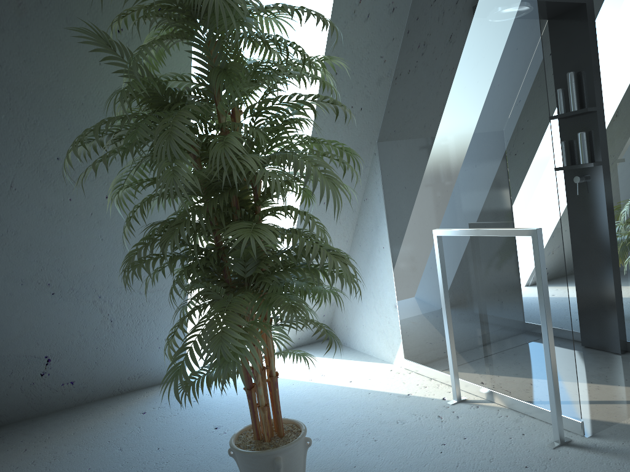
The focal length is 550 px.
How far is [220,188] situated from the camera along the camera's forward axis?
1.84 meters

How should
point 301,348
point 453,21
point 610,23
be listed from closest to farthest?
point 453,21 < point 610,23 < point 301,348

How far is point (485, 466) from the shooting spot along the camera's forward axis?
2066 mm

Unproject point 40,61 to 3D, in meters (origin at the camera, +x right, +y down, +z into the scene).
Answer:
(-1.08, -0.69, 2.16)

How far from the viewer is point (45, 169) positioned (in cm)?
243

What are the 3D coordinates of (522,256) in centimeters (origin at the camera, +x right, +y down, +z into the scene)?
(89, 9, 233)

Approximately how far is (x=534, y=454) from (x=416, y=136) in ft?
5.20

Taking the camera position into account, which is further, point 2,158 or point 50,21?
point 2,158

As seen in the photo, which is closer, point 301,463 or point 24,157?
point 301,463

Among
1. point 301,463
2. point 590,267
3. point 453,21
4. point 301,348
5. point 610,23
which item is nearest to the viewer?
point 301,463

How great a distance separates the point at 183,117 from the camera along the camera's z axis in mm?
1596

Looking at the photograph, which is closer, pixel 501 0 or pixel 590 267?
pixel 501 0

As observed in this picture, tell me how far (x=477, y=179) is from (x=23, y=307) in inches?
92.8

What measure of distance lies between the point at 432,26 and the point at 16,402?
122 inches

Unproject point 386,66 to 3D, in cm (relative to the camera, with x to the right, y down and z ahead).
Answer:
(38, -90, 290)

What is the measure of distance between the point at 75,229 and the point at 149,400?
1.25 metres

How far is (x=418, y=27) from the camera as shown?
8.87 feet

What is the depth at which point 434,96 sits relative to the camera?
8.77 feet

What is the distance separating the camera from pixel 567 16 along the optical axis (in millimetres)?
3010

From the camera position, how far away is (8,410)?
320 centimetres

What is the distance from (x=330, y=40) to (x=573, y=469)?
82.9 inches

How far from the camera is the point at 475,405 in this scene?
2618mm

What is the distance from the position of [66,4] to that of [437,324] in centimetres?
227
